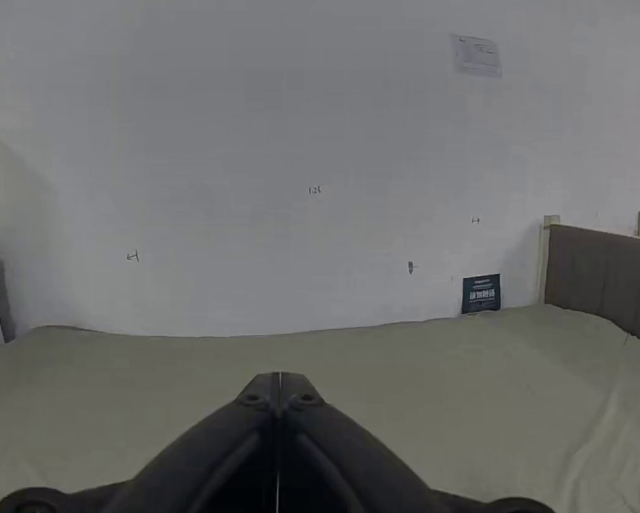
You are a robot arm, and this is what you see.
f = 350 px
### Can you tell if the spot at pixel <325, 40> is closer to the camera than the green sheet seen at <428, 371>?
nope

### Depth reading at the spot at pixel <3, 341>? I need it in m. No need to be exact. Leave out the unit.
0.95

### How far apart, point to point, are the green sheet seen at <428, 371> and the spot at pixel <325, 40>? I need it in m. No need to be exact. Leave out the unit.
1.08

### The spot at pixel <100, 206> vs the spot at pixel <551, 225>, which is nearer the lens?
spot at pixel <100, 206>

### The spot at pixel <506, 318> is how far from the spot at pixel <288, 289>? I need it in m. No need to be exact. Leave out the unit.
0.79

